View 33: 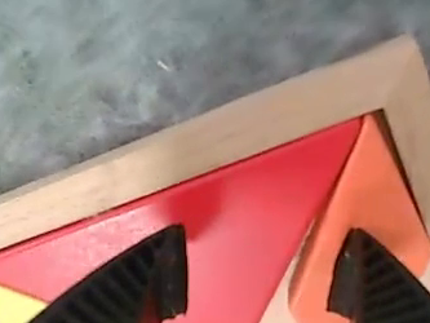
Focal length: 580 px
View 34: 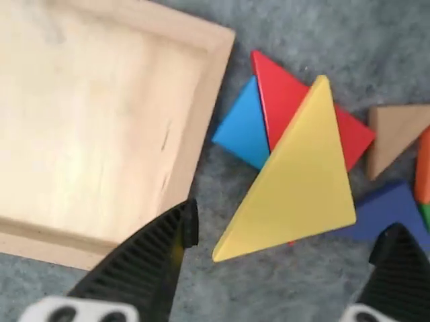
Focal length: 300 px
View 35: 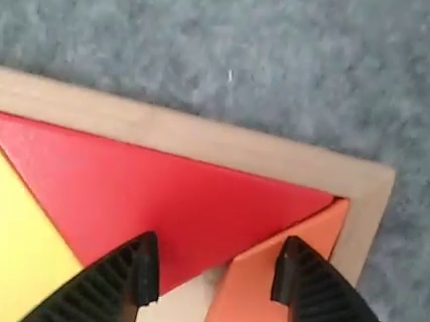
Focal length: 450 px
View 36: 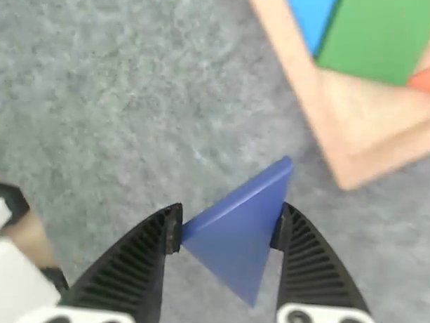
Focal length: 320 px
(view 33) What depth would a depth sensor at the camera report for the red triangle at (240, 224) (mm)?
approx. 126 millimetres

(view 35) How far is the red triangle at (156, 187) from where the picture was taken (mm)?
approx. 119 millimetres

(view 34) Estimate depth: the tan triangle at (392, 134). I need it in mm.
approx. 140 millimetres

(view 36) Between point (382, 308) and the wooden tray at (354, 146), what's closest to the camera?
the wooden tray at (354, 146)

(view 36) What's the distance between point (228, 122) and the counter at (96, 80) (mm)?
approx. 55 millimetres

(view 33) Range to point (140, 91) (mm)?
approx. 127 millimetres

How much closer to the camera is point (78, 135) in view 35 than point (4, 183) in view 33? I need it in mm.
24 millimetres

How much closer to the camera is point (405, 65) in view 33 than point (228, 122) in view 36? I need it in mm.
24 millimetres

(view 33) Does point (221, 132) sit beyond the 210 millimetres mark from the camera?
no

